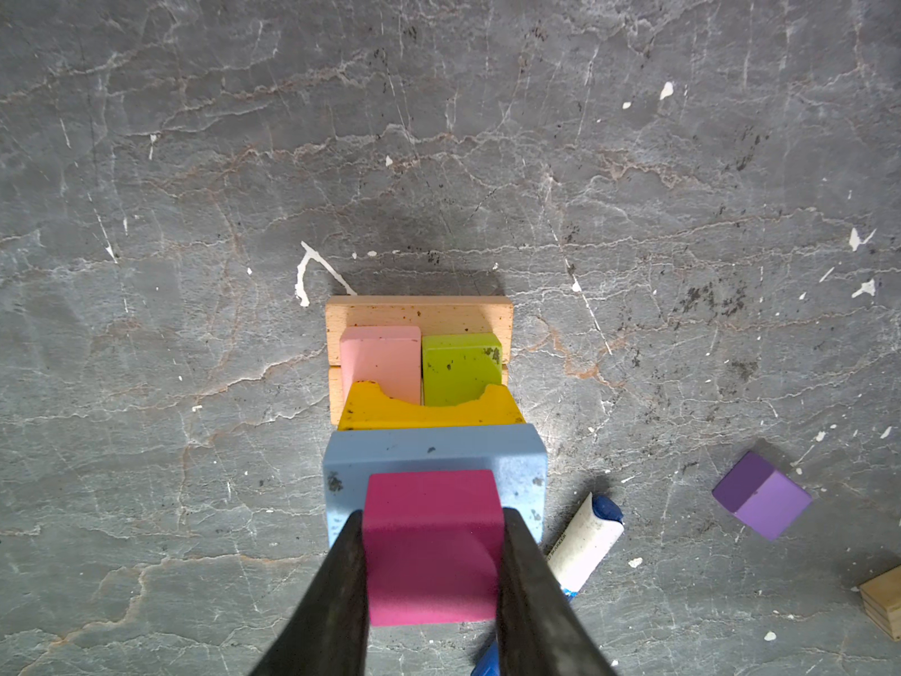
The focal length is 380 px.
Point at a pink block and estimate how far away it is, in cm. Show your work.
Position in the image: (382, 357)
Opposite edges: (340, 364), (420, 364)
Size in pixels = 420 - 340 = 80 px
Physical size ~ 2.9 cm
Depth = focal length * physical size / size in pixels = 380 * 2.9 / 80 = 13.8 cm
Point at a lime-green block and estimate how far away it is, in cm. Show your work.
Position in the image: (460, 366)
Opposite edges: (422, 371), (502, 367)
Size in pixels = sqrt((502 - 422)**2 + (371 - 367)**2) = 80 px
Physical size ~ 3.0 cm
Depth = focal length * physical size / size in pixels = 380 * 3.0 / 80 = 14.2 cm
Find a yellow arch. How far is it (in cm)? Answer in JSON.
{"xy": [423, 411], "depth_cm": 12.1}
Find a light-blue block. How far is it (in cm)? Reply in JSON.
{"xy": [433, 454], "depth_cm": 10.1}
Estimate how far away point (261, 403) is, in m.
0.17
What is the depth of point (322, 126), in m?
0.14
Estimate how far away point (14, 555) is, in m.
0.18
